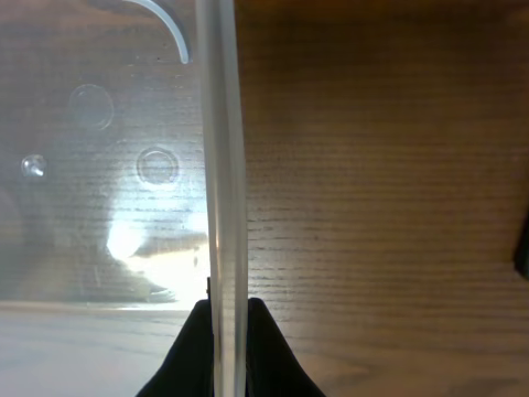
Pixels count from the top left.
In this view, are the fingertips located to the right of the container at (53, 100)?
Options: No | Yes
Yes

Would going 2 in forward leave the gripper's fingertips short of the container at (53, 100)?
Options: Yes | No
Yes

